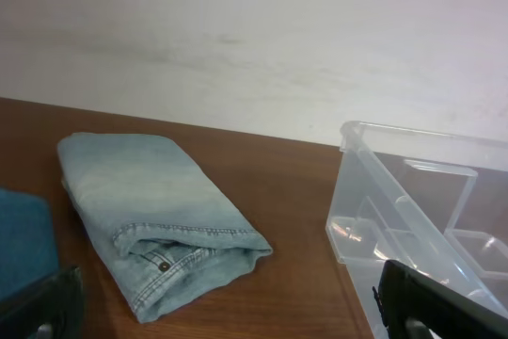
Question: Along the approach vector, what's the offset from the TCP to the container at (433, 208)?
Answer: That'd be 256 mm.

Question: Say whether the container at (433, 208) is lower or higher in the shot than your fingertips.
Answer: In the shot, the container at (433, 208) appears higher than the fingertips.

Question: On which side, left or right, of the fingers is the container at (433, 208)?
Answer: It's right for the container at (433, 208).

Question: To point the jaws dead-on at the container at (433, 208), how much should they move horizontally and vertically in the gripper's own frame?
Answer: Move 255 mm to the right and 142 mm down.

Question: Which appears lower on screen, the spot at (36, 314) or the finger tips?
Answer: The spot at (36, 314) is lower in the image.

